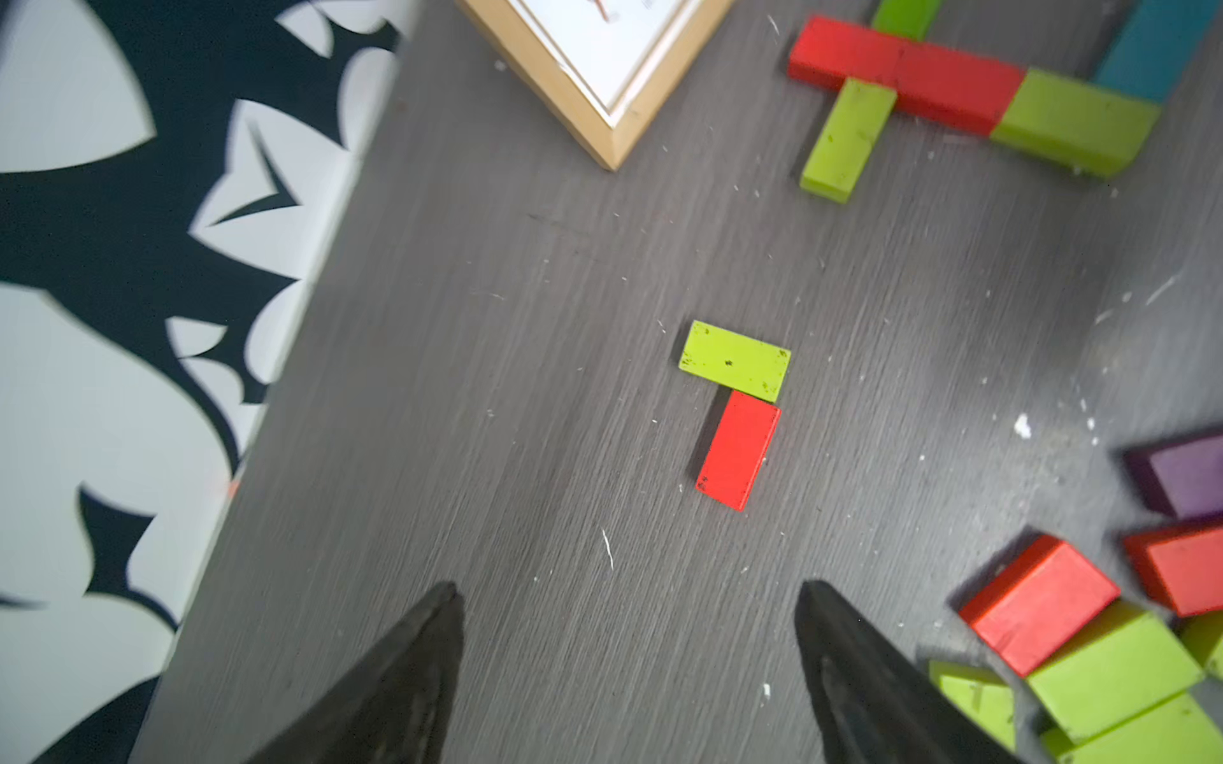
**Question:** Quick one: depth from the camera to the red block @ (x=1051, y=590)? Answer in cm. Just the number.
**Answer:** 19.7

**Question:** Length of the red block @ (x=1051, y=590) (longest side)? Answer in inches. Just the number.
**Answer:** 2.2

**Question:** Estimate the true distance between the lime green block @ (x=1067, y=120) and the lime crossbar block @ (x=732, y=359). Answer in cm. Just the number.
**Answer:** 20.3

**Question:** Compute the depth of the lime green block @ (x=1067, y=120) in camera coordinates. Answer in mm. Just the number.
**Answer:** 218

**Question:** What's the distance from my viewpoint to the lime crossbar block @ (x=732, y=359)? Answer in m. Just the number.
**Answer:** 0.252

